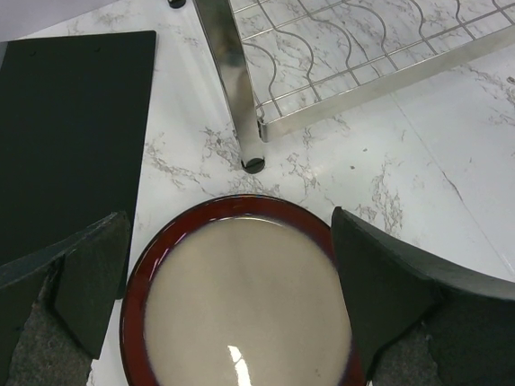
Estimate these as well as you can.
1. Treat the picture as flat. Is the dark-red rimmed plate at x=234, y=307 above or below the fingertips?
The dark-red rimmed plate at x=234, y=307 appears below the fingertips in the picture.
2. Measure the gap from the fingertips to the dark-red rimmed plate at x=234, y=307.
Distance is 178mm.
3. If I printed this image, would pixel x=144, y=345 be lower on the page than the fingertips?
Yes.
